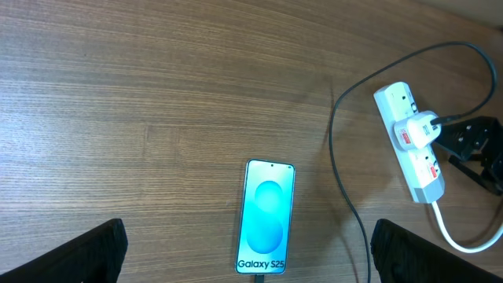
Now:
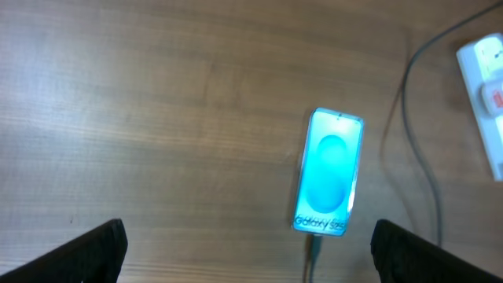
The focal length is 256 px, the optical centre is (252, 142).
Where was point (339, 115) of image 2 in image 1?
[273, 162]
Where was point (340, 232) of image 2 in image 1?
[281, 269]
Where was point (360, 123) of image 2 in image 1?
[292, 167]
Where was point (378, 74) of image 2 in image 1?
[307, 119]
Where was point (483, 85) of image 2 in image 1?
[394, 124]
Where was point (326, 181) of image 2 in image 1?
[264, 224]
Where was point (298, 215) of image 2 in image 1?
[240, 258]
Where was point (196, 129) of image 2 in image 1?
[137, 188]
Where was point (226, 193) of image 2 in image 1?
[170, 246]
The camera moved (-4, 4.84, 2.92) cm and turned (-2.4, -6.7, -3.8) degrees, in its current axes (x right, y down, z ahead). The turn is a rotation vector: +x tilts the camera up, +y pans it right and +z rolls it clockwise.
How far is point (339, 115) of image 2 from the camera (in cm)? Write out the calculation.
Match in image 1: (273, 162)
Lens distortion: small
Corrected for the turn = (273, 162) rotated by (2.4, 6.7, 3.8) degrees = (302, 154)
Disparity in y = 154 − 115 = 39 px
Pixels from centre = 154 − 142 = 12 px
Depth = (focal length × move down − pixels from centre × move ahead) / disparity = (256 × 4.84 − 12 × 2.92) / 39 = (1239.04 − 35.04) / 39 = 1204 / 39 = 30.9 cm
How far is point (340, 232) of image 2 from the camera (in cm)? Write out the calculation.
Match in image 1: (281, 269)
Lens distortion: small
Corrected for the turn = (281, 269) rotated by (2.4, 6.7, 3.8) degrees = (303, 261)
Disparity in x = 303 − 340 = -37 px
Pixels from centre = 303 − 252 = 51 px
Depth = (focal length × move right − pixels from centre × move ahead) / disparity = (256 × (-4) − 51 × 2.92) / (-37) = (-1024 − 148.92) / (-37) = -1172.92 / (-37) = 31.7 cm
